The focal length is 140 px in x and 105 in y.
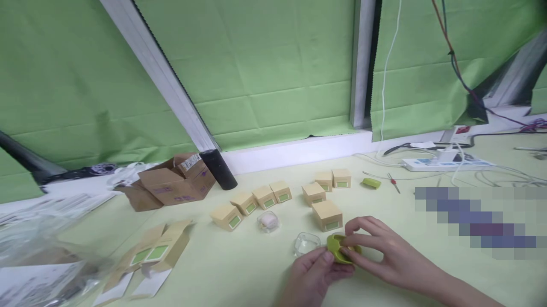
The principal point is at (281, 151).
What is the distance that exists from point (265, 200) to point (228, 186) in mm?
226

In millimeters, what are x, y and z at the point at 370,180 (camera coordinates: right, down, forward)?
(283, 122, 433)

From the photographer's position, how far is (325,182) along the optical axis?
0.443m

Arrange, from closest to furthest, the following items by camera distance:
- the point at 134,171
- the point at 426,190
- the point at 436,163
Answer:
the point at 426,190, the point at 436,163, the point at 134,171

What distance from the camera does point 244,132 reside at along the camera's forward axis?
68.9 centimetres

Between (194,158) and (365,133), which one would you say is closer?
(194,158)

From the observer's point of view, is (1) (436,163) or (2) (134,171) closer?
(1) (436,163)

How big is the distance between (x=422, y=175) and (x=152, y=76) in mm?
1051

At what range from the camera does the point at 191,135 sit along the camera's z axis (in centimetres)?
61.4

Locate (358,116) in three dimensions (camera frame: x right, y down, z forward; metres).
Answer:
(0.373, -0.227, 0.661)

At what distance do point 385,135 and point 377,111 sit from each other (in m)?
0.155

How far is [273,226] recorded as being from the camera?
344mm

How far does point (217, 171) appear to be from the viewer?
0.517 meters

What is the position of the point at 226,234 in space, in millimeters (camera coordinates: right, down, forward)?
(-141, 282, 352)

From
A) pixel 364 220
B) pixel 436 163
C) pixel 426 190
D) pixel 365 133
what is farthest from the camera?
pixel 365 133

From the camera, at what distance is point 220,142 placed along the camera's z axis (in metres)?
0.703

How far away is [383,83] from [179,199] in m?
0.971

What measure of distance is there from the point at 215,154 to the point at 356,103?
668mm

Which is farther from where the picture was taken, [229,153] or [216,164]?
[229,153]

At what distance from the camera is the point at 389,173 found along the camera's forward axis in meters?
0.500

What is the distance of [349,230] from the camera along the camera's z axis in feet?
0.769

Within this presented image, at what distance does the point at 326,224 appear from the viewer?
309 millimetres

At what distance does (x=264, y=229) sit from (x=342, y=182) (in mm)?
292
